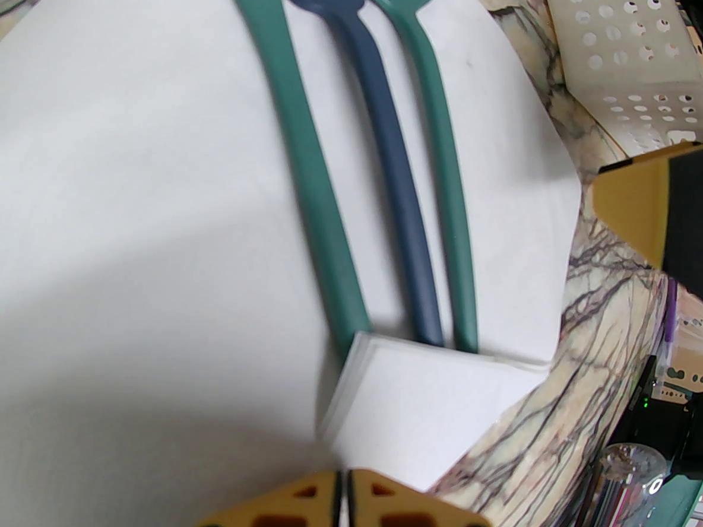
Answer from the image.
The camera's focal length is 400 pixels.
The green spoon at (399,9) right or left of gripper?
right
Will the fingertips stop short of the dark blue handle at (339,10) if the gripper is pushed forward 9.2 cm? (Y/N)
N
